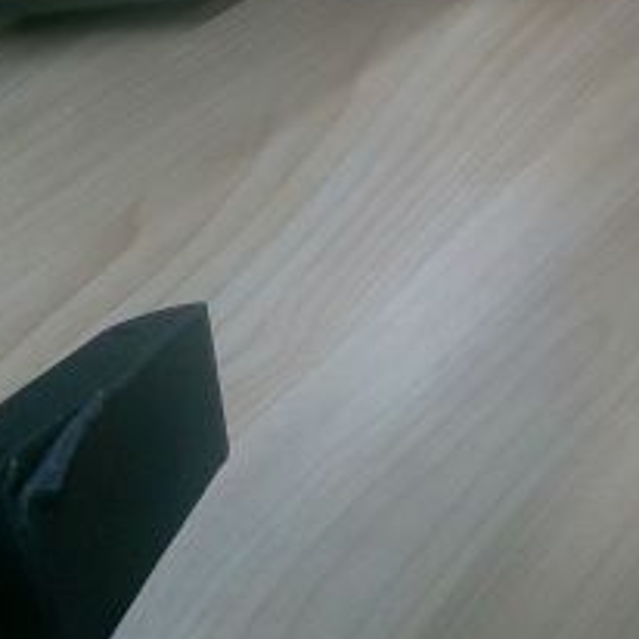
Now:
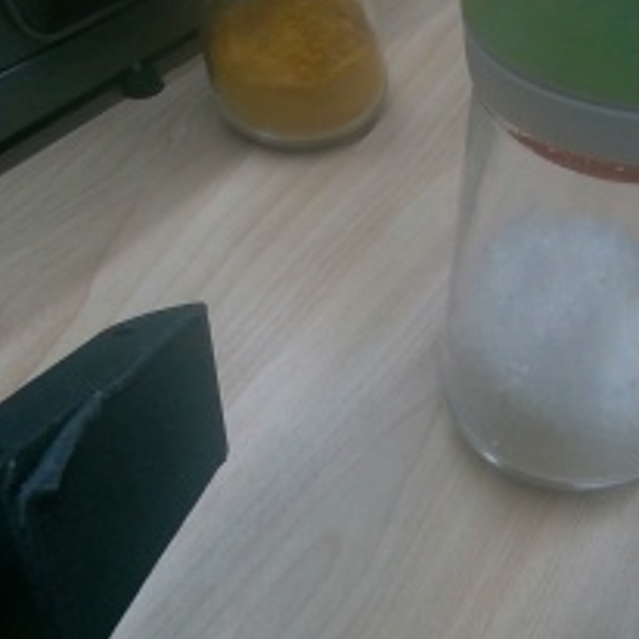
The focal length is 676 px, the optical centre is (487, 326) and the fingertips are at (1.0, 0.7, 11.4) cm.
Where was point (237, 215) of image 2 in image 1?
[486, 34]
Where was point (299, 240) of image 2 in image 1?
[549, 59]
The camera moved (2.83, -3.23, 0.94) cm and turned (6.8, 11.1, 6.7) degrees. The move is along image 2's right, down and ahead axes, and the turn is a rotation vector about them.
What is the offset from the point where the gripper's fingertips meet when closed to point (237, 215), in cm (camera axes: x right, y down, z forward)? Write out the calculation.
Same point in image 1: (486, 34)
Lens distortion: small
Without the rotation = (486, 34) rotated by (-6.8, -11.1, -6.7) degrees = (327, 129)
Parallax in x = 327 - 237 = 90 px
Pixels from centre = 327 - 487 = -160 px
Depth = (focal length * move right - pixels from centre * move ahead) / parallax = (676 * 2.83 - (-160) * 0.94) / 90 = (1913.08 - (-150.4)) / 90 = 2063.48 / 90 = 22.9 cm
Right of the camera = (x - centre x) * depth / focal length = (237 - 487) * 22.9 / 676 = -8.5 cm
Down from the camera = (y - centre y) * depth / focal length = (215 - 326) * 22.9 / 676 = -3.8 cm
From the fingertips = (right, down, depth) - fingertips = (-8.5, -3.8, 22.9) - (1.0, 0.7, 11.4) = (-9.5, -4.5, 11.5) cm
Would closing now pinch that exact spot? no
